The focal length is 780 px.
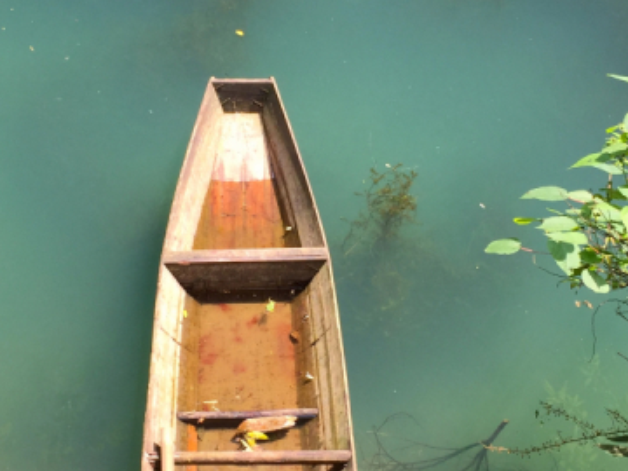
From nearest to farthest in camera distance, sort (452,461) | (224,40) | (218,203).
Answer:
(452,461)
(218,203)
(224,40)

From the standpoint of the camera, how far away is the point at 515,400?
4.94 m

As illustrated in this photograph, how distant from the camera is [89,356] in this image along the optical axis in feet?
16.2

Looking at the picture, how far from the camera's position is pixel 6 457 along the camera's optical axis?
4.55m

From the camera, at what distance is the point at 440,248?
18.4 feet

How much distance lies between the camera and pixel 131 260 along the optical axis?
17.6ft

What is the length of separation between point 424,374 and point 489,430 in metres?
0.51

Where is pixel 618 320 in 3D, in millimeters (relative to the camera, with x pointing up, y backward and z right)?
(-555, -5255, 2002)

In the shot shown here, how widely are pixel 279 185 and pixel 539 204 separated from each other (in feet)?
6.34

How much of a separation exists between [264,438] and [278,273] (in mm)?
1063

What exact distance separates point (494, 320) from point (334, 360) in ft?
4.40

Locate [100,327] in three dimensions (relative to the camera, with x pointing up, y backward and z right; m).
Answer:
(-0.60, -5.07, -1.40)

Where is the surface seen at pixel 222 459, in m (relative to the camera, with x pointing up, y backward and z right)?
(-1.17, -4.08, -0.48)

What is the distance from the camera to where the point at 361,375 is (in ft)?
16.3

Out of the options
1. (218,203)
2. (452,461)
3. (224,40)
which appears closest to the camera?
(452,461)

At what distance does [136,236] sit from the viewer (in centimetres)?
547

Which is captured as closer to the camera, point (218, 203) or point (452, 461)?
point (452, 461)

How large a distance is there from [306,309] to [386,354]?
1.98 ft

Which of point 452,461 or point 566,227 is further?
point 452,461

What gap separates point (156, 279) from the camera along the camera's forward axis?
5.29m

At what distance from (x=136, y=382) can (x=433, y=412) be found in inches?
72.3

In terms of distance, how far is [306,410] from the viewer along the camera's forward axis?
178 inches
